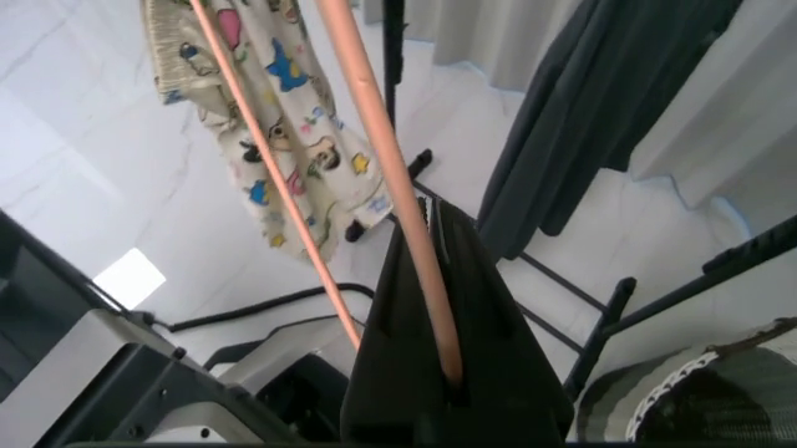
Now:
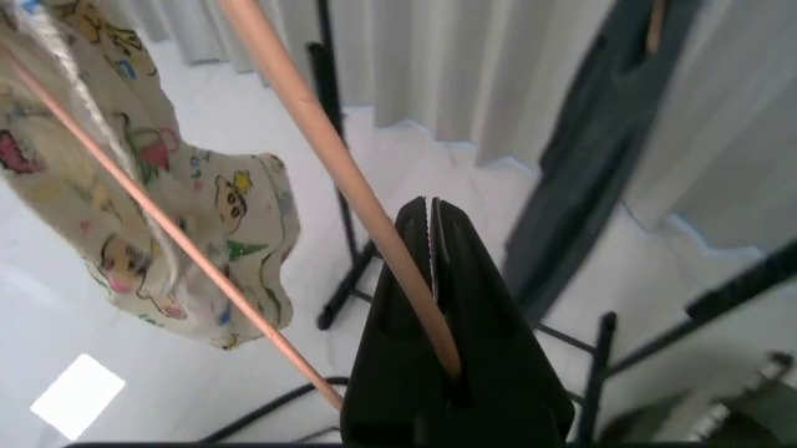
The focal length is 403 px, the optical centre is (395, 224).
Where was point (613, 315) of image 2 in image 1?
[633, 281]
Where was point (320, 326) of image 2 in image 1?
[348, 238]
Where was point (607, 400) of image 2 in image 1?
[606, 354]
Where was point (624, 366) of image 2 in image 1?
[632, 323]
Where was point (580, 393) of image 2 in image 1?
[582, 345]
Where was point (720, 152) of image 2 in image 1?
[788, 133]
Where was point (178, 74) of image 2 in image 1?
out of view
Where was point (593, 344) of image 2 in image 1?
[606, 303]
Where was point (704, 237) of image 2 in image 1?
[749, 226]
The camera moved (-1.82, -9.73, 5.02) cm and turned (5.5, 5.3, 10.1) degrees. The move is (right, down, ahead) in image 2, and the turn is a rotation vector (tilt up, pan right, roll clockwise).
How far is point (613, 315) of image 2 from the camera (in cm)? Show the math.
In image 1: (633, 281)
Lens distortion: small
Without the rotation = (633, 281) rotated by (-5.5, -5.3, -10.1) degrees = (597, 279)
Disparity in y = 279 - 315 = -36 px
Pixels from centre = 279 - 224 = 55 px
Depth = (focal length * move down - pixels from centre * move ahead) / disparity = (403 * (-9.73) - 55 * 5.02) / (-36) = (-3921.19 - 276.1) / (-36) = -4197.29 / (-36) = 116.6 cm
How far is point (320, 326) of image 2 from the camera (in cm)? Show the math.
In image 1: (348, 238)
Lens distortion: small
Without the rotation = (348, 238) rotated by (-5.5, -5.3, -10.1) degrees = (316, 289)
Disparity in y = 289 - 326 = -37 px
Pixels from centre = 289 - 224 = 65 px
Depth = (focal length * move down - pixels from centre * move ahead) / disparity = (403 * (-9.73) - 65 * 5.02) / (-37) = (-3921.19 - 326.3) / (-37) = -4247.49 / (-37) = 114.8 cm
